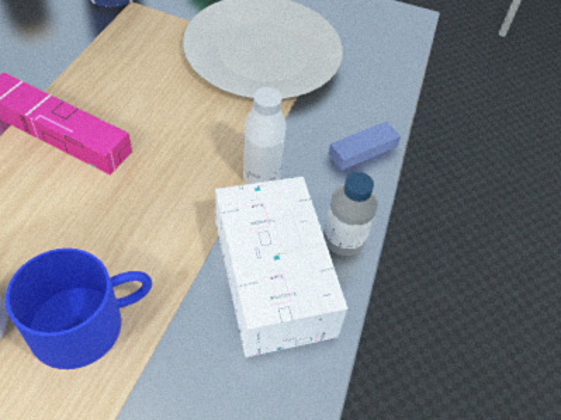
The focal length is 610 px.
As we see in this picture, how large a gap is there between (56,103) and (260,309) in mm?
379

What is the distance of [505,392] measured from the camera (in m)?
1.458

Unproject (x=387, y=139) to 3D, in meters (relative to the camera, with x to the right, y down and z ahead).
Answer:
(0.139, -0.091, 0.783)

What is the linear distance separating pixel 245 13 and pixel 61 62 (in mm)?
276

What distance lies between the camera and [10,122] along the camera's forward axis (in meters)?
0.770

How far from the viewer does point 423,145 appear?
6.289 ft

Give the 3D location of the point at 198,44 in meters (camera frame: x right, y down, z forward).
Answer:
(-0.116, -0.236, 0.872)

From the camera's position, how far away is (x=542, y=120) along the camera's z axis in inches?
79.80

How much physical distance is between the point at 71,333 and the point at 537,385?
4.185ft

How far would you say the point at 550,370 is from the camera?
4.918 feet

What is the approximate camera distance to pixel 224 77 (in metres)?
0.837

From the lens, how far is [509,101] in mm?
2068

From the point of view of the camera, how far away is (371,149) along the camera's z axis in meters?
0.773

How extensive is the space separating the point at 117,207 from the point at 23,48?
1.027ft

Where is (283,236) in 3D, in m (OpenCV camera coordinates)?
(0.003, 0.027, 0.626)

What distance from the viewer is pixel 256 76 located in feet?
2.804
